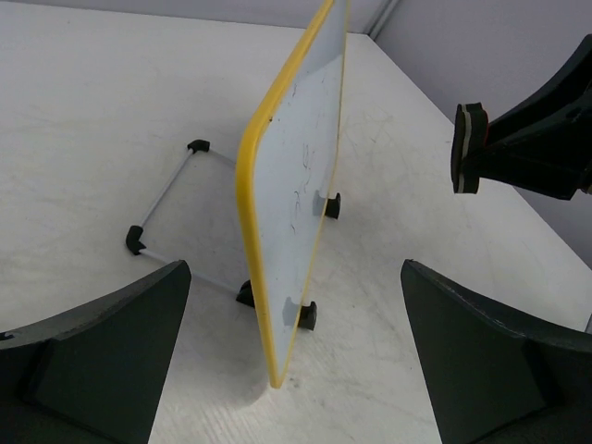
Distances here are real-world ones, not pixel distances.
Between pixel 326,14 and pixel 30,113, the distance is 11.1 in.
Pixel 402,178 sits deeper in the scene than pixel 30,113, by 8.8 in.
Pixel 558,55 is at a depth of 25.3 in.
